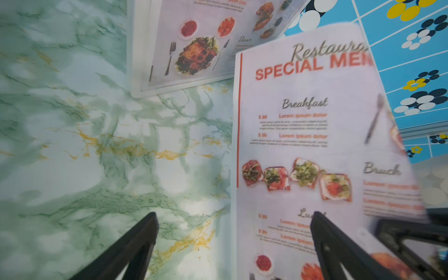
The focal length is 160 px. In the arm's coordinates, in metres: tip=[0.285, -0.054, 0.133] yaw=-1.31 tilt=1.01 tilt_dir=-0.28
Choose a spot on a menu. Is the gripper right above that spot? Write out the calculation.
Menu: at (319, 154)
Going straight down, the gripper lands at: (165, 206)
Gap right in the image ≈ 0.098 m
Gap up in the image ≈ 0.048 m
Image right, in the arm's axes = (cos(yaw), sin(yaw)) = (cos(-1.31), sin(-1.31)) = (0.258, -0.966)
Image up, in the arm's axes = (-sin(yaw), cos(yaw)) = (0.966, 0.258)
Move = gap right * image right + gap up * image up = 0.098 * (0.258, -0.966) + 0.048 * (0.966, 0.258) = (0.072, -0.082) m
New position = tip + move = (0.285, -0.054) + (0.072, -0.082) = (0.357, -0.136) m
Length of the move = sqrt(0.072^2 + (-0.082)^2) = 0.109 m
Lined up (within 0.02 m)? 0.109 >= 0.02, so no
